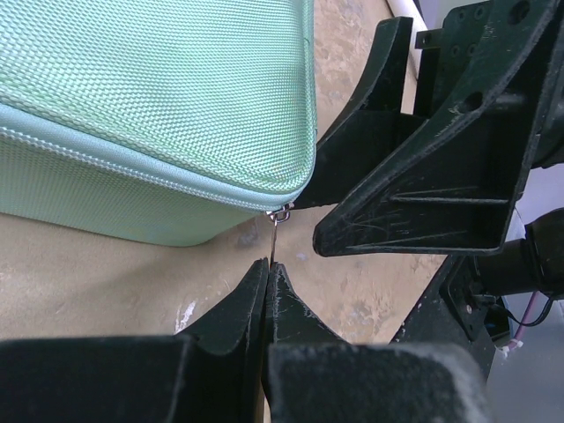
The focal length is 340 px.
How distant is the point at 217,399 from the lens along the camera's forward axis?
0.167ft

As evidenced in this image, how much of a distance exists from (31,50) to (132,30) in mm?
32

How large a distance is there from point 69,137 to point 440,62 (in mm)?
166

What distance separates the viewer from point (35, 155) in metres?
0.10

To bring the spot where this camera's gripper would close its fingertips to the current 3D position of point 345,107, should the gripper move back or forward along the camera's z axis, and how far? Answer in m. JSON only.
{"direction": "forward", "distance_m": 0.044}

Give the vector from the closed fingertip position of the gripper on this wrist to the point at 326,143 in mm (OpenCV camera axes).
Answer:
(29, -62, 35)

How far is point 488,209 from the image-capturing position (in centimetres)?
14.6

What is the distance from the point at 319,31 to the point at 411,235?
12.39 inches

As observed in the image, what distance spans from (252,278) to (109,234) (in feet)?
0.30

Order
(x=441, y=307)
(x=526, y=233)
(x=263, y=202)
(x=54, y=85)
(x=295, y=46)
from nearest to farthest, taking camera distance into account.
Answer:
(x=54, y=85) → (x=263, y=202) → (x=295, y=46) → (x=441, y=307) → (x=526, y=233)

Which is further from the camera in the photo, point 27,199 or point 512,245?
point 512,245

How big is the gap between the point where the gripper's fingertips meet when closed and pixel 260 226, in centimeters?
9.6

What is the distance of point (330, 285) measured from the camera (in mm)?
270

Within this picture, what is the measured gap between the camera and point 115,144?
9.6cm

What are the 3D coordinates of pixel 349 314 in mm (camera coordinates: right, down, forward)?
(49, 79, 273)

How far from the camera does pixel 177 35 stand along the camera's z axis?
4.73 inches

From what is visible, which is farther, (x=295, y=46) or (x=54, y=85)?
(x=295, y=46)

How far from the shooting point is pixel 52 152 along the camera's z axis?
3.63 inches

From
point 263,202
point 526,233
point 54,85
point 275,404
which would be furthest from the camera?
point 526,233

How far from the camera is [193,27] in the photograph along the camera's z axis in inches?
4.99

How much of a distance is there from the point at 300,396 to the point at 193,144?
95 millimetres

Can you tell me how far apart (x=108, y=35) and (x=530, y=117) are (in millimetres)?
147

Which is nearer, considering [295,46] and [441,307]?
[295,46]

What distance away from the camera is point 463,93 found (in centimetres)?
12.8

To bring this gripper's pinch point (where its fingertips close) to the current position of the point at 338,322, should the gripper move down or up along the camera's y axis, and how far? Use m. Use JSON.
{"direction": "down", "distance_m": 0.058}

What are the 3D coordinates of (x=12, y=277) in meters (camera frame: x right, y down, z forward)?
(-0.118, 0.027, 0.145)

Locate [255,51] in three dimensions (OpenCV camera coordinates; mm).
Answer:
(-14, -69, 146)
